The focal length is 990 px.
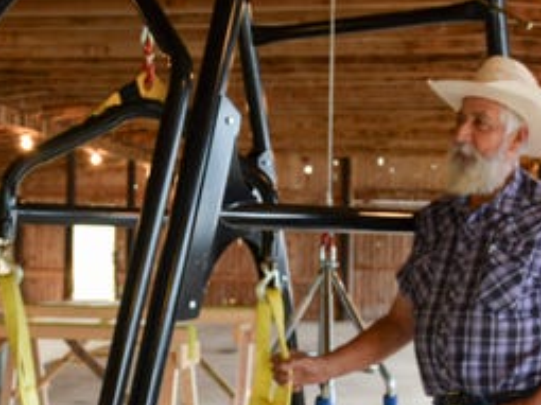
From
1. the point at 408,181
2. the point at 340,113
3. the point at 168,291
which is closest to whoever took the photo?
the point at 168,291

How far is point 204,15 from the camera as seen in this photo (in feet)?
26.3

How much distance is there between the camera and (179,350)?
19.3 ft

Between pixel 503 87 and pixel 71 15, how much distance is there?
6.09 metres

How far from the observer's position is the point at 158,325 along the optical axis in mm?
1718

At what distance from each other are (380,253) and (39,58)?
10.5 metres

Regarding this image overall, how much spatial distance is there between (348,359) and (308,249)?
17062 millimetres

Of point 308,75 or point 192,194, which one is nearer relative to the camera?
point 192,194

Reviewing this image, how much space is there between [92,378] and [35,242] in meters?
10.2

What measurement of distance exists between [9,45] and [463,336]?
7625 millimetres

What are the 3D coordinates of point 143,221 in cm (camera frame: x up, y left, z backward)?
(-3, 22, -174)

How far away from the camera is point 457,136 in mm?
2568

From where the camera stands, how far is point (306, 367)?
253cm

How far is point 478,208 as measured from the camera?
2.51 metres

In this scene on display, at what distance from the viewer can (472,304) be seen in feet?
7.95

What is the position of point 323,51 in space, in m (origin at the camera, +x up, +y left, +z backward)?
(1.45, -0.50, -9.81)

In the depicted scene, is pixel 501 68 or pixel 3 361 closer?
pixel 501 68

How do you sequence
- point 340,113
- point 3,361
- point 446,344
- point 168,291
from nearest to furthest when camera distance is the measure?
point 168,291, point 446,344, point 3,361, point 340,113

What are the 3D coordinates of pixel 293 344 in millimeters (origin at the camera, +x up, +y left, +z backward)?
(-479, -77, -3333)

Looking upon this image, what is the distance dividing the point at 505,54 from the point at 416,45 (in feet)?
20.3

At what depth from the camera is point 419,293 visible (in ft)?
8.51

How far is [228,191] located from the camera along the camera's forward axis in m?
2.47

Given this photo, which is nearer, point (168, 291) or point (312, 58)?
point (168, 291)
